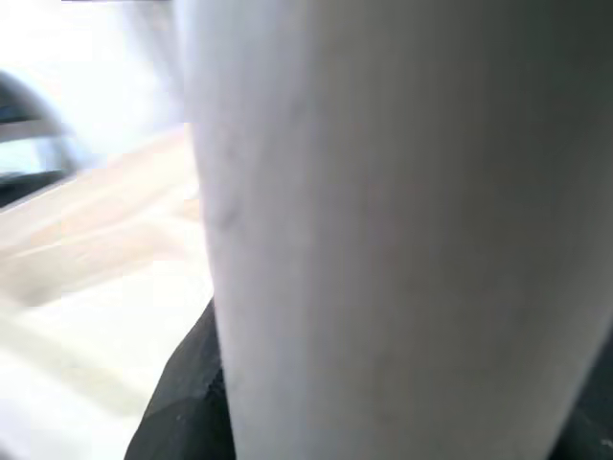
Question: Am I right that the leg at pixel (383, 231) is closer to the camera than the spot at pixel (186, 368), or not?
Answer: yes

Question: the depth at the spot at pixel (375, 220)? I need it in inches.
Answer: approximately 1.7 inches

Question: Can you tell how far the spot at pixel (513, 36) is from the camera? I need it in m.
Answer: approximately 0.037 meters

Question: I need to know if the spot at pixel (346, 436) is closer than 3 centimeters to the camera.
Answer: no

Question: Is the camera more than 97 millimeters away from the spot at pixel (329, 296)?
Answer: no

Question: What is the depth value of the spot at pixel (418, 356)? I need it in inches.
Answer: approximately 2.0 inches

